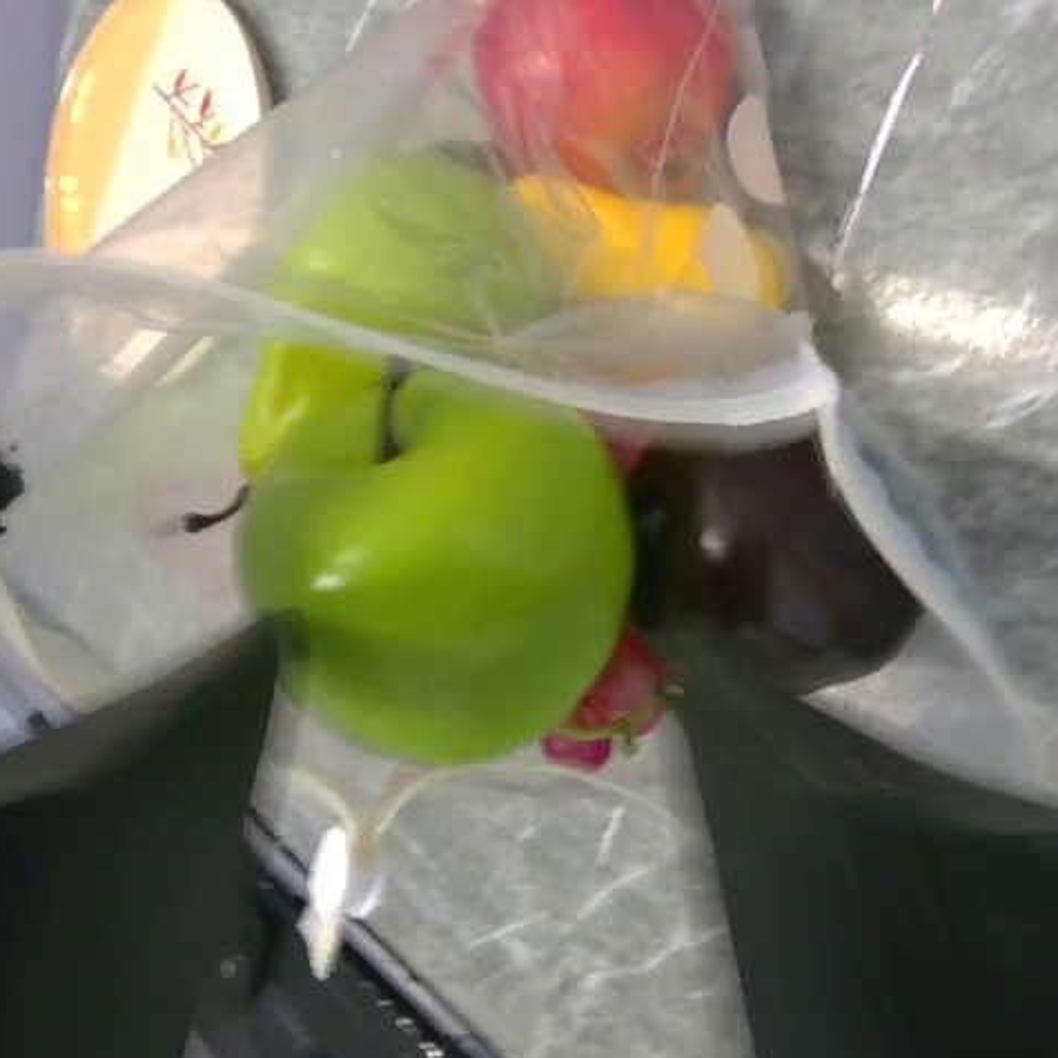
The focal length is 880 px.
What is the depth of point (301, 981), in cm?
43.4
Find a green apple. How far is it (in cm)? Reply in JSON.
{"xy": [446, 578], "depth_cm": 13.9}
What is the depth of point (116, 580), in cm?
52.4
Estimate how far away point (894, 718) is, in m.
0.259
